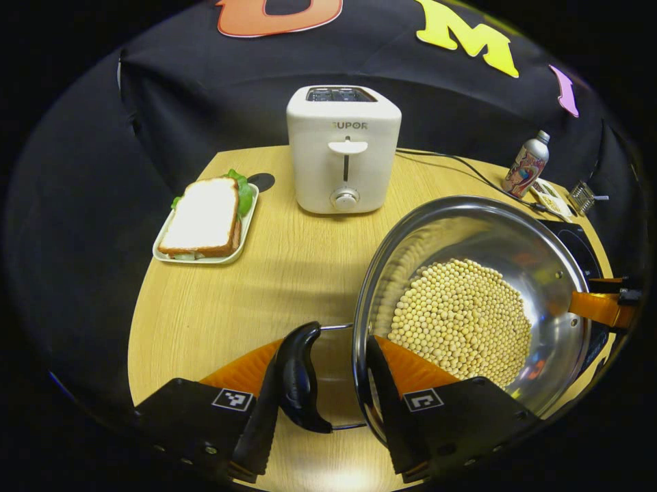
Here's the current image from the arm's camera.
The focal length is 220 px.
Q1. Depth to the table at <282, 266>, please.
Options: 0.736 m | 0.414 m | 0.131 m | 0.233 m
A1. 0.233 m

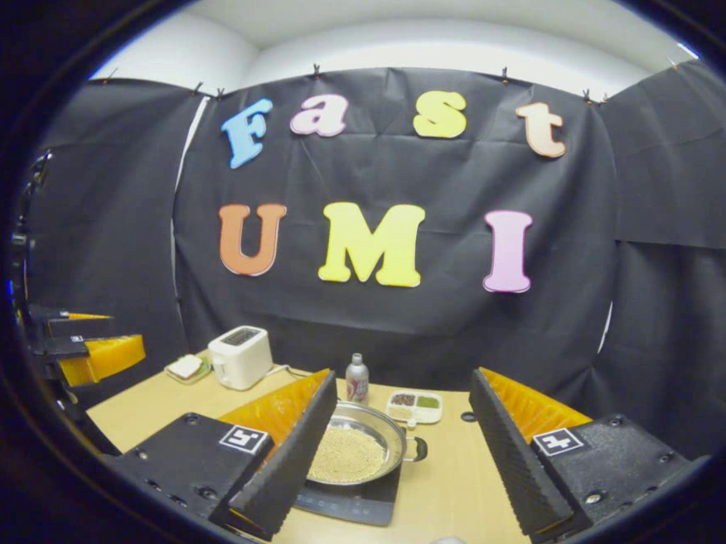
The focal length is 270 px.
Q2. Depth to the surface at <255, 312>, please.
Options: 1.009 m | 1.932 m | 0.527 m | 3.697 m
A2. 1.009 m

